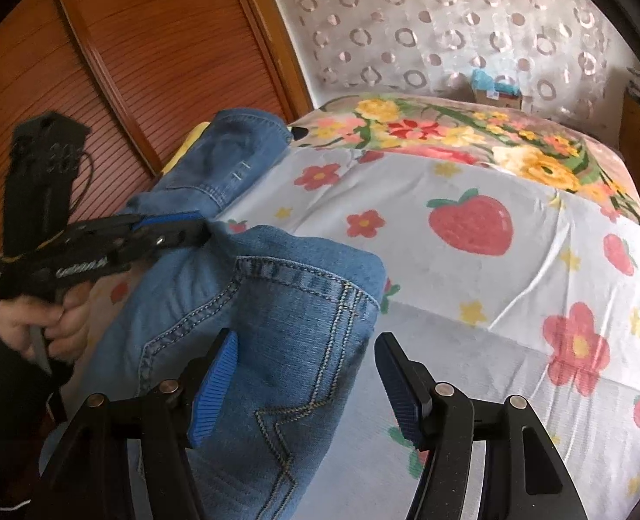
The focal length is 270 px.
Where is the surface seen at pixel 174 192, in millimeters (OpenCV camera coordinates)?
(-165, -78, 269)

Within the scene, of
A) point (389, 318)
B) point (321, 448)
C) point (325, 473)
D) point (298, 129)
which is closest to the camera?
point (321, 448)

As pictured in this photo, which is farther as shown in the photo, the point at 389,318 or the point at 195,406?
the point at 389,318

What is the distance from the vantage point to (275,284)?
0.391 feet

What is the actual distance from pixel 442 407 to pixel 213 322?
0.354 ft

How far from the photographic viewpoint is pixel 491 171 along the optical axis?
0.737 ft

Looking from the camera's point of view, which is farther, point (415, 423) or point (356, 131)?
point (356, 131)

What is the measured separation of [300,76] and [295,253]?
221.7 centimetres

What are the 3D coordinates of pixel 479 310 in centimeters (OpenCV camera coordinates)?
(10.4, 3.2, 15.0)

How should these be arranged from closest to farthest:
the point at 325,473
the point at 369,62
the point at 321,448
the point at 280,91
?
the point at 321,448 < the point at 325,473 < the point at 280,91 < the point at 369,62

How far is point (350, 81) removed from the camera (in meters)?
1.699

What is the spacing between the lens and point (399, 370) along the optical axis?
0.086m

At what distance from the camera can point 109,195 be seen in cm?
62.0

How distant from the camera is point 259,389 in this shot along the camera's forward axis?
0.101 metres

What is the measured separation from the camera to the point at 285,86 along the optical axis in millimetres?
1057

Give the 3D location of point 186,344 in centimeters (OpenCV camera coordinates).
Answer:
(-6.8, 4.4, 12.0)

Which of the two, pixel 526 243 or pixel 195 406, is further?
pixel 526 243

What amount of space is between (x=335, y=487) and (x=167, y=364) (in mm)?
113

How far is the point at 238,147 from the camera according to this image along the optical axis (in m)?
0.309

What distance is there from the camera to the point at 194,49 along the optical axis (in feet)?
2.118

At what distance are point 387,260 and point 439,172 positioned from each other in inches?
4.85

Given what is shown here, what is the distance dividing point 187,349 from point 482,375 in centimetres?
16.3

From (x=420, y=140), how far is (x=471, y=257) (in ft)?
2.551
